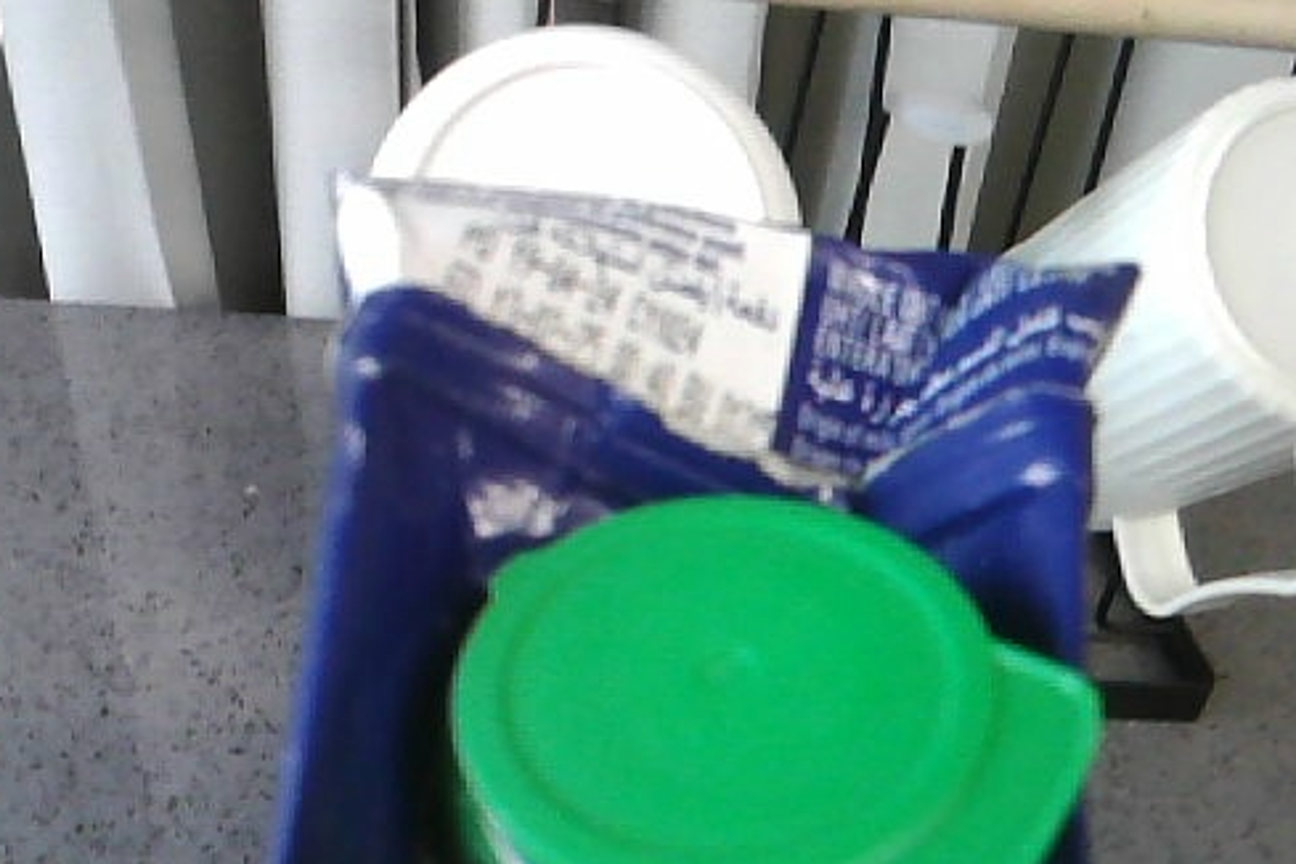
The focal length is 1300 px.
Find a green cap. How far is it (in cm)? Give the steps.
Position in the image: (746, 730)
Opposite edges: (453, 698), (1088, 765)
Apparent size = √((1088 − 453)² + (765 − 698)²) = 639 px
Physical size ≈ 3.5 cm
Depth = focal length × physical size ÷ apparent size = 1300 × 3.5 ÷ 639 = 7.1 cm
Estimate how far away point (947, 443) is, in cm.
8.5
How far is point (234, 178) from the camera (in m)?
0.47
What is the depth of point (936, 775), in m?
0.07
